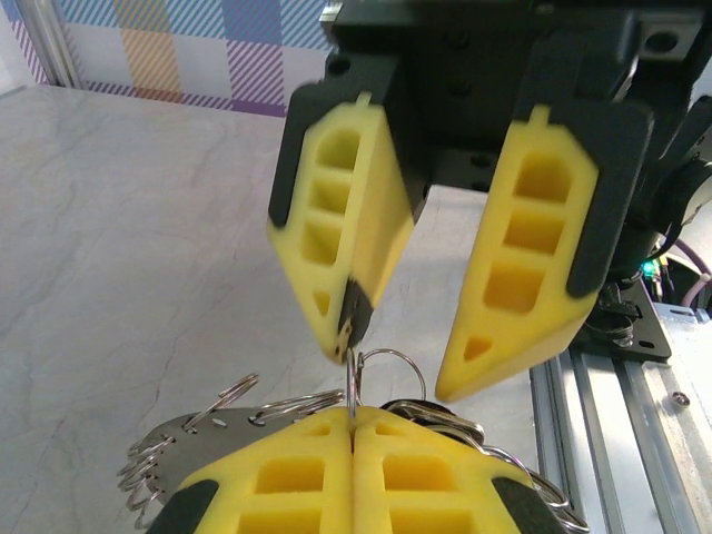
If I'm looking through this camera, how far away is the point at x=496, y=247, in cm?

9.1

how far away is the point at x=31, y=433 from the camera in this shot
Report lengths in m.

0.251

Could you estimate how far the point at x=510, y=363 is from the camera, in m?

0.091

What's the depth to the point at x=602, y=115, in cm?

8.5

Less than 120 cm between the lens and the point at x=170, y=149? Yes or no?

Yes.

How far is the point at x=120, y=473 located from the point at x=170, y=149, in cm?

41.0

